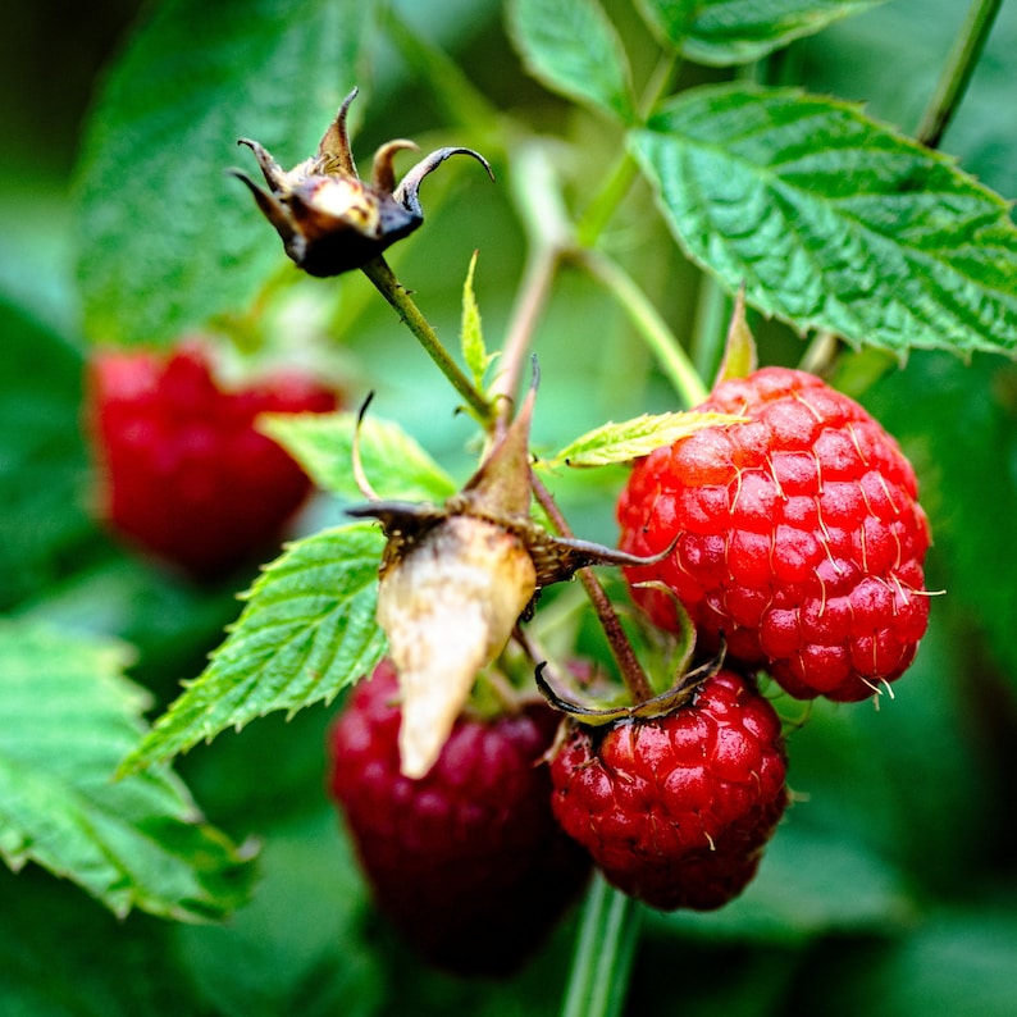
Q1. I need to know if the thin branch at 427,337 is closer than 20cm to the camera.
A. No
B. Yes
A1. B. Yes

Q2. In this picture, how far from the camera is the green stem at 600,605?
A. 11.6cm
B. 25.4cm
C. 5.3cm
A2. A. 11.6cm

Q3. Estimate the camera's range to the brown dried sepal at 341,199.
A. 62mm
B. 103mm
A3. B. 103mm

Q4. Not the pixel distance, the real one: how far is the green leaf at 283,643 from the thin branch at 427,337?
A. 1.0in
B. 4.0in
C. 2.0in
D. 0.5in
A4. A. 1.0in

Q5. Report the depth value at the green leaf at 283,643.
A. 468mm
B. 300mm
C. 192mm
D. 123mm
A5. D. 123mm

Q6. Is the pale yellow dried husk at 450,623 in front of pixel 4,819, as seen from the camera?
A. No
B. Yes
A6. B. Yes

